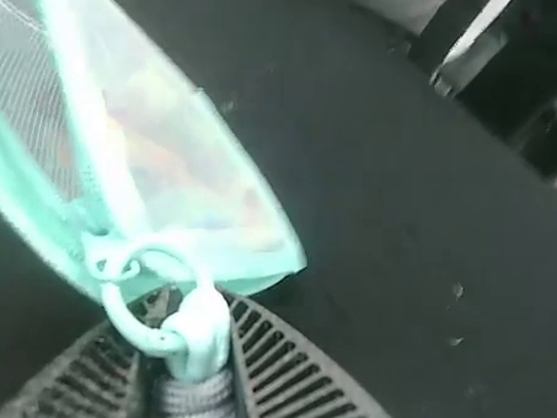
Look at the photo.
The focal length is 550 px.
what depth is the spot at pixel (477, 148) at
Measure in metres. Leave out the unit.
0.416
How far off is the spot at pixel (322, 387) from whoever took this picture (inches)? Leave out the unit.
3.7
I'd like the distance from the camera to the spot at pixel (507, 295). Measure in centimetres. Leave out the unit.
34.4
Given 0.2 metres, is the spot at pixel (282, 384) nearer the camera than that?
Yes.
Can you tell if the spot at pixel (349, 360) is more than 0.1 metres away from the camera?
Yes.
